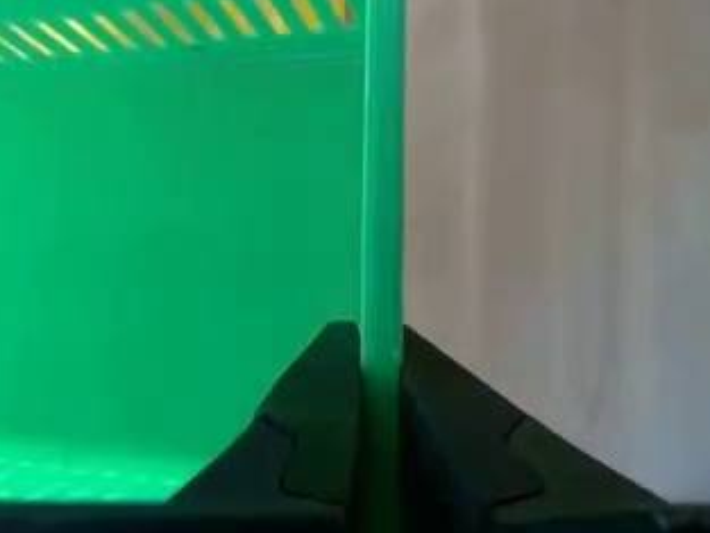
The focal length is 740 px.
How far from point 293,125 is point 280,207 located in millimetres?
20

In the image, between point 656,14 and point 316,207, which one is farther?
point 656,14

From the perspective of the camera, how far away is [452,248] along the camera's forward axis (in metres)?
0.390

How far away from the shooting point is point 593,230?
1.162 feet

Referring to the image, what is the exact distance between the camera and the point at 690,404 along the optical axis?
1.090ft

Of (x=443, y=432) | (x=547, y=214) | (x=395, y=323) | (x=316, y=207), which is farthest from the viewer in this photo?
(x=547, y=214)

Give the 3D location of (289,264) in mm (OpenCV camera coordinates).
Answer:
(-16, -1, 174)

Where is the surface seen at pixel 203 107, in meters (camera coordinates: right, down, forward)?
(-0.039, -0.041, 0.184)

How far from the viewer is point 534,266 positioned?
1.208 ft

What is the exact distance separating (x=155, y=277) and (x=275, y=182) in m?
0.039

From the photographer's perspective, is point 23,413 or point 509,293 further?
point 509,293

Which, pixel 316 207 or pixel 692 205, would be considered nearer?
pixel 316 207

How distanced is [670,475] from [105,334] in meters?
0.262

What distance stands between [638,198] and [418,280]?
4.64 inches

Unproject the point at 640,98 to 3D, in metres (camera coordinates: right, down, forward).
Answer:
(0.132, -0.078, 0.344)

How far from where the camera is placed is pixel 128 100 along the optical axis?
0.189m

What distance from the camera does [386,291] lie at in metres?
0.096

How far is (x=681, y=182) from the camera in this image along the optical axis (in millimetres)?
335

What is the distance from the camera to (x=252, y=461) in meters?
0.065

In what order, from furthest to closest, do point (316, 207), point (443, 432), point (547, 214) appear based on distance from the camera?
point (547, 214) → point (316, 207) → point (443, 432)

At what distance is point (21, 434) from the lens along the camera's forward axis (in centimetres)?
19.0

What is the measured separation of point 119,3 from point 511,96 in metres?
0.251

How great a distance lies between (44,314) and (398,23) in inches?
5.25
